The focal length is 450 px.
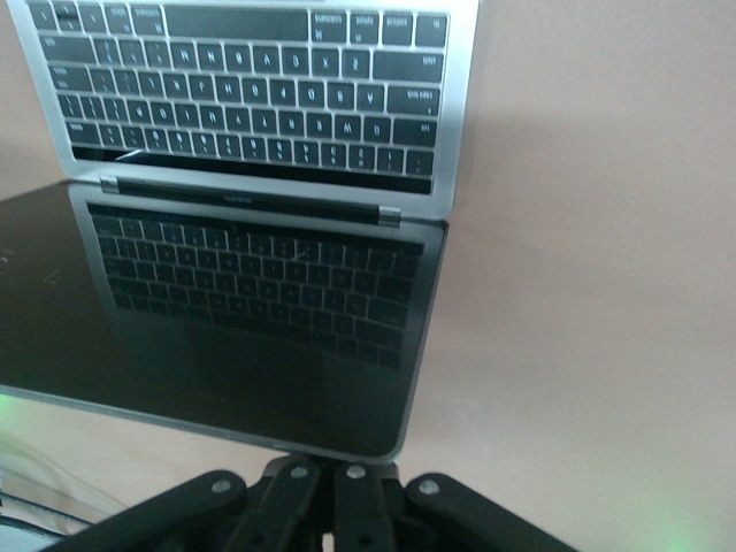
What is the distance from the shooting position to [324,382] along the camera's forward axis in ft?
0.54

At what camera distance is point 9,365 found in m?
0.16

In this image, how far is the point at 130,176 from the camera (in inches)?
13.22

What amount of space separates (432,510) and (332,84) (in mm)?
242

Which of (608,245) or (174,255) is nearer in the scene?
(174,255)

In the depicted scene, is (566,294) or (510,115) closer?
(510,115)

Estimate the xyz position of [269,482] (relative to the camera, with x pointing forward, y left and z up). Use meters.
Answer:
(0.118, 0.027, -0.055)

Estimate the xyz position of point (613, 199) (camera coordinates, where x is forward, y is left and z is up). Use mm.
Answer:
(273, -150, 48)

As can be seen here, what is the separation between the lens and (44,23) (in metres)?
0.29

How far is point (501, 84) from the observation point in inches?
10.09

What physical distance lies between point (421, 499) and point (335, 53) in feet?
0.80

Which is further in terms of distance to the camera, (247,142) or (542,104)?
(247,142)

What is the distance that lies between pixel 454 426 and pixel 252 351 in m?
0.27

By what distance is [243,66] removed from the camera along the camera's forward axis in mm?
276

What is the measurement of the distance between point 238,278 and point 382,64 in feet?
0.48

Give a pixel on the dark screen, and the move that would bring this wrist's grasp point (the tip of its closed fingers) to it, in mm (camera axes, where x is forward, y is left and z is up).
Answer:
[230, 311], offset (40, 54, 44)

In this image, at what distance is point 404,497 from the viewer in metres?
0.11

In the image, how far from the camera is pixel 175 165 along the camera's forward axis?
0.32 metres
